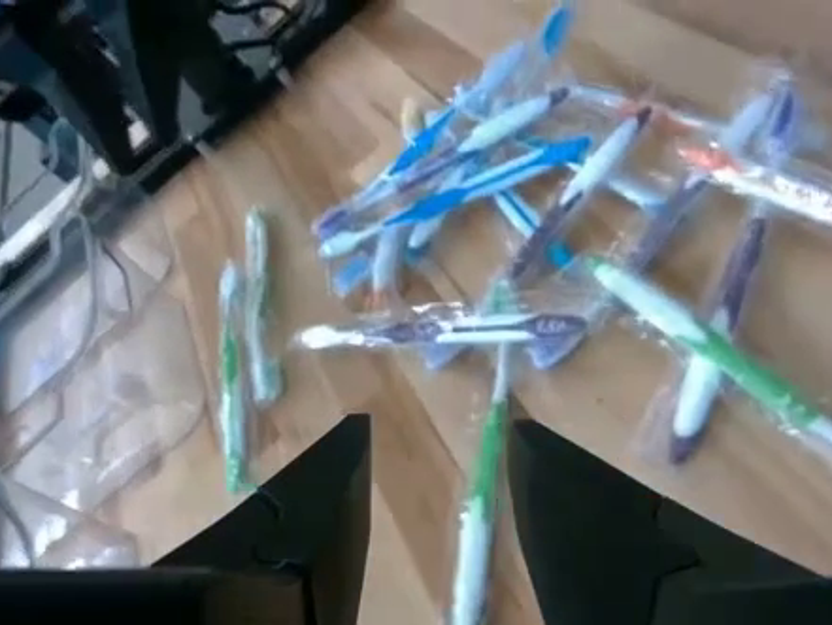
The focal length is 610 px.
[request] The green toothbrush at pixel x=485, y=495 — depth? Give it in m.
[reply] 0.285
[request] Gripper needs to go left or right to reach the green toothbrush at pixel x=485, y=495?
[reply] right
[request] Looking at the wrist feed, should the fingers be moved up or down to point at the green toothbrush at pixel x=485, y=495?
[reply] down
